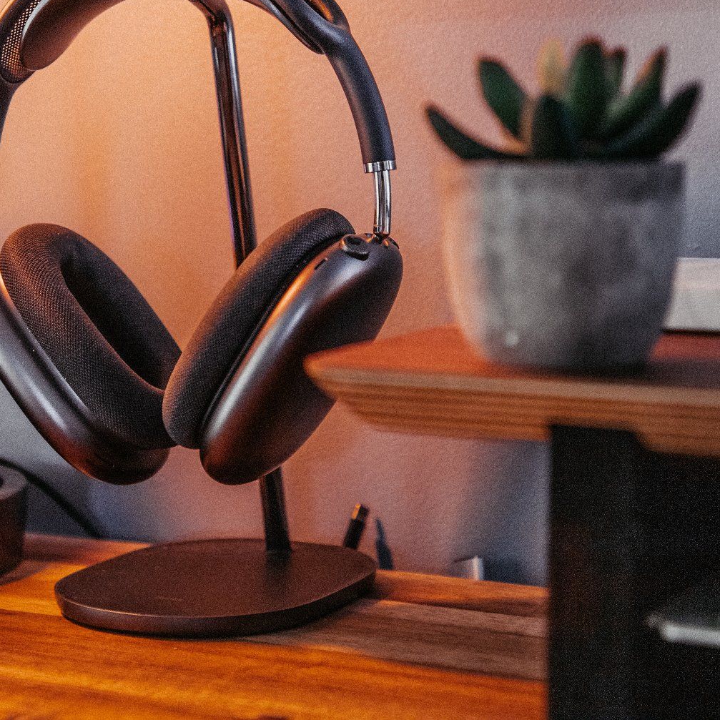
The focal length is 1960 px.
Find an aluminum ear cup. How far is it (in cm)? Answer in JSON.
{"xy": [75, 349], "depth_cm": 73.0}
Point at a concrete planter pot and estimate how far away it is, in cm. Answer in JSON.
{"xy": [561, 258], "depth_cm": 55.4}
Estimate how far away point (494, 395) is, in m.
0.55
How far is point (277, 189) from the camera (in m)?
0.89
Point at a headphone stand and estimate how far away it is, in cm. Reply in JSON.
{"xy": [219, 563], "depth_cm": 79.9}
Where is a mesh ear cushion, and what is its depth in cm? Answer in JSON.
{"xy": [241, 319], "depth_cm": 69.7}
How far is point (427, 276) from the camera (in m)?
0.86
